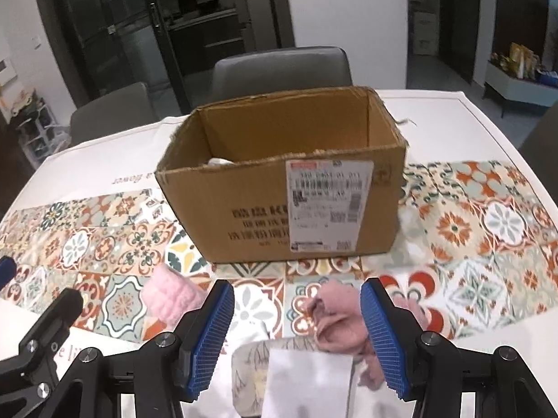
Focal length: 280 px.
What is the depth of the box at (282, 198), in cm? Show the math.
Actual size ≈ 20.4 cm
Endpoints: (276, 93), (287, 259)
Size in pixels = √((287 - 276)² + (259 - 93)²) = 166 px
Depth = focal length · actual size / size in pixels = 280 · 20.4 / 166 = 34.4 cm
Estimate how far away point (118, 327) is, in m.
0.292
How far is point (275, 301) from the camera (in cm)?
30.4
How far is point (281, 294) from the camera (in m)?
0.309
